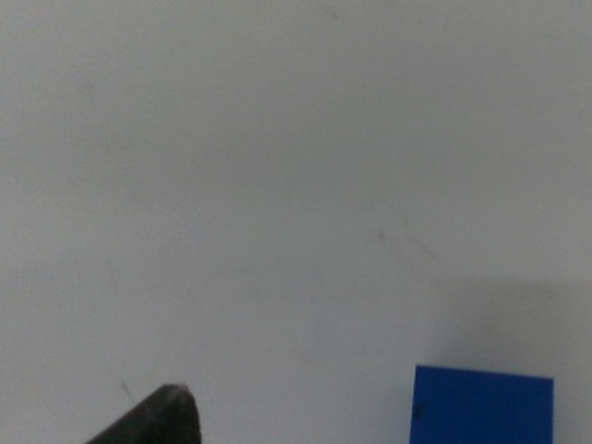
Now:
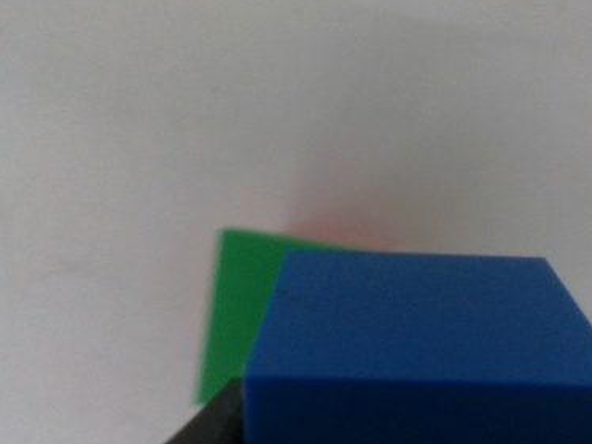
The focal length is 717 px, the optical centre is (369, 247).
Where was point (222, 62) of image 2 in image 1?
out of view
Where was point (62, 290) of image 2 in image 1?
out of view
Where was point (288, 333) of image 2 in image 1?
on the gripper
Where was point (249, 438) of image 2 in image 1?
on the gripper
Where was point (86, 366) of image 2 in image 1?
out of view
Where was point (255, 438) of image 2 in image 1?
on the gripper
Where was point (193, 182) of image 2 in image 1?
out of view
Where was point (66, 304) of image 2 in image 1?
out of view
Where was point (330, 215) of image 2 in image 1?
out of view
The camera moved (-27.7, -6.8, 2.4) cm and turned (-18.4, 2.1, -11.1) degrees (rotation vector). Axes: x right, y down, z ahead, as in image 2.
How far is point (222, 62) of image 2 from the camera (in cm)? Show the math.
In image 1: out of view, so can't triangulate
Depth: about 29.0 cm
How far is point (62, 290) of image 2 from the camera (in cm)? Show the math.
In image 1: out of view, so can't triangulate
Depth: about 28.8 cm
